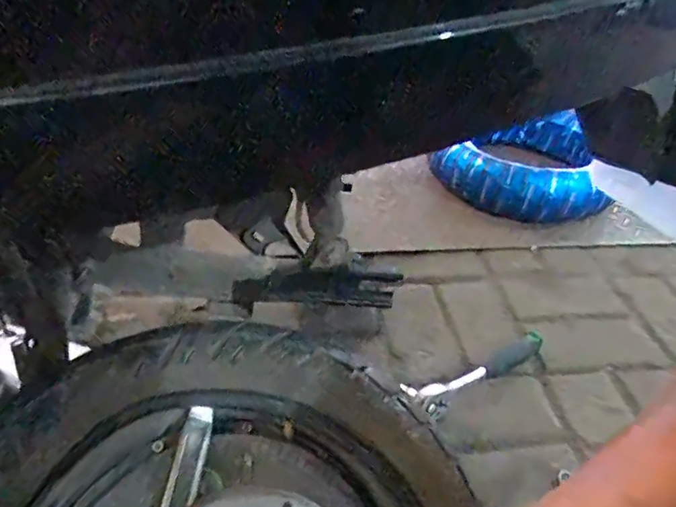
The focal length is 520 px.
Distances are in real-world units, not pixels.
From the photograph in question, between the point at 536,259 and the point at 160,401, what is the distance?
2.534 ft

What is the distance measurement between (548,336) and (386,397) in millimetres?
492

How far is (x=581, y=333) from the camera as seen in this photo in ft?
2.75

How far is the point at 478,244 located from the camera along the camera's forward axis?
1059mm

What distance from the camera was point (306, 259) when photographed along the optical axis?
0.45 m

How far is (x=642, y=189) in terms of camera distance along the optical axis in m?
0.59

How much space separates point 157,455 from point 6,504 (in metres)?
0.10

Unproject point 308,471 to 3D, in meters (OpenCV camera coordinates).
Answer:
(-0.025, 0.179, 0.426)

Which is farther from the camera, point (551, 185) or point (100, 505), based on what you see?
point (551, 185)

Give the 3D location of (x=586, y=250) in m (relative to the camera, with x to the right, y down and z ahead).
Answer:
(0.485, -0.006, 1.008)

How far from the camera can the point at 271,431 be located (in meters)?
0.43

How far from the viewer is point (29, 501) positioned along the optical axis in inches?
13.88

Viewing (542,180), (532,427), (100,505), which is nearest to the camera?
(100,505)

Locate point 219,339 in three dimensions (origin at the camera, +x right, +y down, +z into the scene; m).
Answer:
(-0.090, 0.066, 0.394)

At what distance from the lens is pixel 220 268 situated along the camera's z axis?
44.7 centimetres

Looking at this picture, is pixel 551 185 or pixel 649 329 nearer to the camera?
pixel 649 329

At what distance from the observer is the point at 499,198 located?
3.530 ft

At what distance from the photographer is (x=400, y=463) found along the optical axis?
0.42 meters

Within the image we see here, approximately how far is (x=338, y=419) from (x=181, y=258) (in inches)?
7.38

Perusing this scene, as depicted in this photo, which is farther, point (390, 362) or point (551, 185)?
point (551, 185)

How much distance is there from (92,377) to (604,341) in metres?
0.75

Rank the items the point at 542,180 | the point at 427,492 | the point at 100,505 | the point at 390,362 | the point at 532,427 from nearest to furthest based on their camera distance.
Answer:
the point at 100,505, the point at 427,492, the point at 532,427, the point at 390,362, the point at 542,180

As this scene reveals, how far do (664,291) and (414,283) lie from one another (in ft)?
1.50
